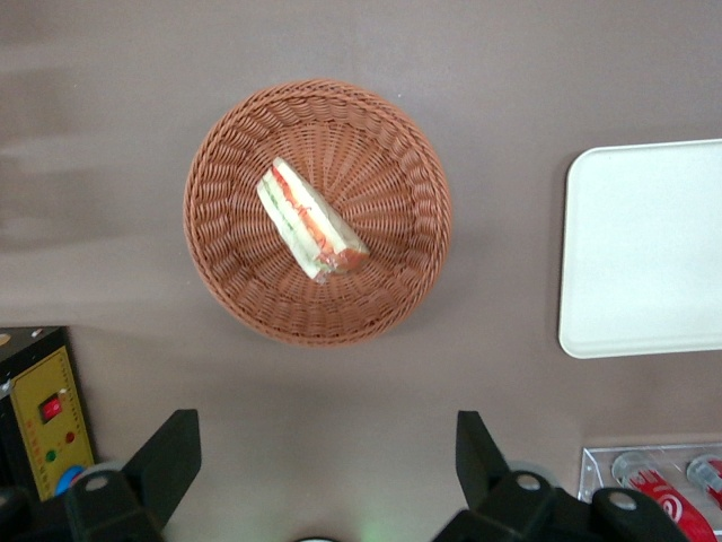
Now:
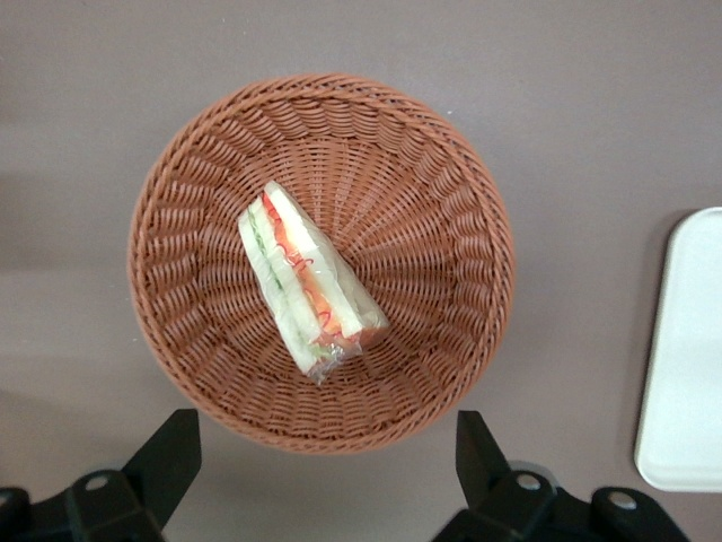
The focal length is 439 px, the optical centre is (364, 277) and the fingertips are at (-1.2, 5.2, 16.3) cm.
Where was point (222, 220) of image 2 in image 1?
[244, 189]
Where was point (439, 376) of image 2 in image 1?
[407, 285]
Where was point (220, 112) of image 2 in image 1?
[238, 112]
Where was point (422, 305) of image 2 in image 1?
[392, 237]
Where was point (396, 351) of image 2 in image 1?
[377, 273]
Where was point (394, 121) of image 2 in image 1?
[358, 108]
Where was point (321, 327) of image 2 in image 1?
[320, 248]
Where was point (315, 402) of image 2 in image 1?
[322, 314]
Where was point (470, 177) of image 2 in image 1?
[413, 143]
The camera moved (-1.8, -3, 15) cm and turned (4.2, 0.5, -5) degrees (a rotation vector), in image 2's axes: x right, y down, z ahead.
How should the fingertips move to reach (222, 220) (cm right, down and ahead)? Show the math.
Same point in image 1: (244, 189)
Lens distortion: small
Without the rotation = (244, 189) rotated by (-4.2, -0.5, 5) degrees = (248, 212)
Shift in x = 248 - 222 = 26 px
Pixels from centre = 248 - 364 = -116 px
Depth = (focal length × move right - pixels from centre × move ahead) / shift = (439 × (-1.8) - (-116) × 15) / 26 = (-790.2 - (-1740)) / 26 = 949.8 / 26 = 36.5 cm
Right of the camera = (x - centre x) × depth / focal length = (222 - 364) × 36.5 / 439 = -11.8 cm
Down from the camera = (y - centre y) × depth / focal length = (220 - 277) × 36.5 / 439 = -4.7 cm
From the fingertips = (right, down, depth) - fingertips = (-11.8, -4.7, 36.5) - (-1.2, 5.2, 16.3) = (-10.6, -9.9, 20.2) cm
Between the fingers? no
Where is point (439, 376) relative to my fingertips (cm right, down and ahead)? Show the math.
Same point in image 1: (407, 285)
Lens distortion: small
Without the rotation = (407, 285) rotated by (-4.2, -0.5, 5) degrees = (401, 321)
Shift in y = 321 - 376 = -55 px
Pixels from centre = 321 - 277 = 44 px
Depth = (focal length × move down - pixels from centre × move ahead) / shift = (439 × (-3) - 44 × 15) / (-55) = (-1317 - 660) / (-55) = -1977 / (-55) = 35.9 cm
Right of the camera = (x - centre x) × depth / focal length = (439 - 364) × 35.9 / 439 = 6.1 cm
Down from the camera = (y - centre y) × depth / focal length = (376 - 277) × 35.9 / 439 = 8.1 cm
From the fingertips = (right, down, depth) - fingertips = (6.1, 8.1, 35.9) - (-1.2, 5.2, 16.3) = (7.3, 2.9, 19.6) cm
Between the fingers? no
